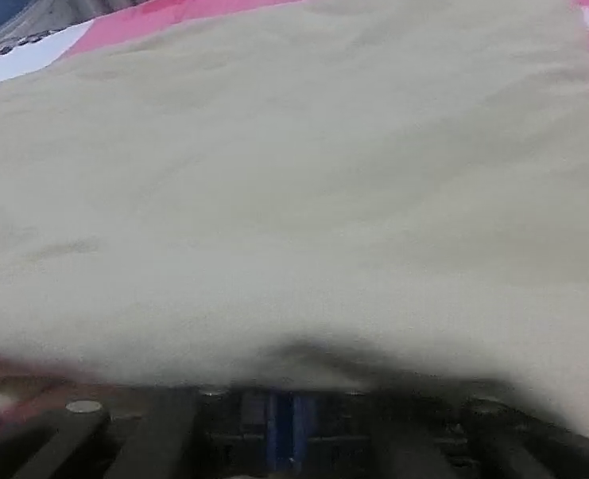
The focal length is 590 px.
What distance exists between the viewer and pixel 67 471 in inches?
2.75

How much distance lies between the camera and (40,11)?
1.19 metres

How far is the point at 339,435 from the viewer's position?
0.308 feet

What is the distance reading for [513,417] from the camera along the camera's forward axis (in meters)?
0.09

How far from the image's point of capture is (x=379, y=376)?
10.1 centimetres

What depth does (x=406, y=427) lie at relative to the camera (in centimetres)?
8.6

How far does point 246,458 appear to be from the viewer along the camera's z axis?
9.5 centimetres
